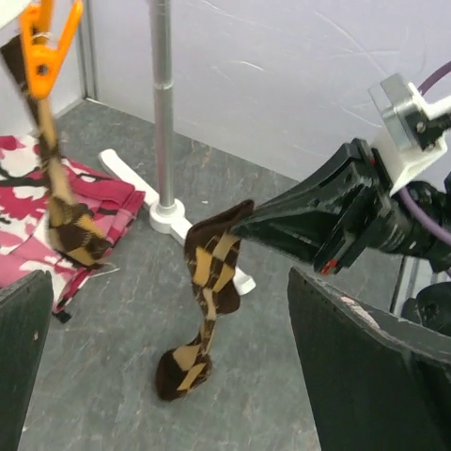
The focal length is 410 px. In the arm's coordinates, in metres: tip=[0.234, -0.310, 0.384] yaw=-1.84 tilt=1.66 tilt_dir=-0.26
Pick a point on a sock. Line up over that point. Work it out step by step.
Sock: at (212, 244)
Where the gripper would land: below the picture
Offset right in the picture ≈ 0.046 m
Offset up in the picture ≈ 0.154 m
Picture right, in the arm's axes = (cos(yaw), sin(yaw)) = (cos(-1.84), sin(-1.84)) = (-0.266, -0.964)
Picture up, in the arm's axes = (-sin(yaw), cos(yaw)) = (0.964, -0.266)
Move = offset right * picture right + offset up * picture up = 0.046 * (-0.266, -0.964) + 0.154 * (0.964, -0.266) = (0.136, -0.085) m
New position = tip + move = (0.234, -0.310) + (0.136, -0.085) = (0.370, -0.395) m
Length of the move = sqrt(0.136^2 + (-0.085)^2) = 0.160 m
Lined up before the move (within 0.02 m)? 0.160 >= 0.02, so no
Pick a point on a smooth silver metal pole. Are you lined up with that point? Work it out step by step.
Smooth silver metal pole: at (165, 77)
Where the gripper would land: below the picture
Offset right in the picture ≈ -0.001 m
Offset up in the picture ≈ 0.356 m
Picture right, in the arm's axes = (cos(yaw), sin(yaw)) = (cos(-1.84), sin(-1.84)) = (-0.266, -0.964)
Picture up, in the arm's axes = (-sin(yaw), cos(yaw)) = (0.964, -0.266)
Move = offset right * picture right + offset up * picture up = -0.001 * (-0.266, -0.964) + 0.356 * (0.964, -0.266) = (0.343, -0.094) m
New position = tip + move = (0.234, -0.310) + (0.343, -0.094) = (0.577, -0.404) m
Length of the move = sqrt(0.343^2 + (-0.094)^2) = 0.356 m
Lined up (within 0.02 m)? 0.356 >= 0.02, so no
